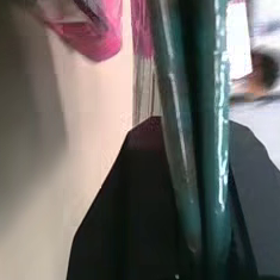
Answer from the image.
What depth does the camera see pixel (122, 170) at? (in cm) 7.4
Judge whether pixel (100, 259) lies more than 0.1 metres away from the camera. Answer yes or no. no
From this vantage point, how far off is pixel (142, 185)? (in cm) 7.0
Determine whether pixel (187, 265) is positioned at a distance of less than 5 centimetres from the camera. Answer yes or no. no
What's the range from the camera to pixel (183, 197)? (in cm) 6.5
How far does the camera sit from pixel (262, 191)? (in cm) 7.0
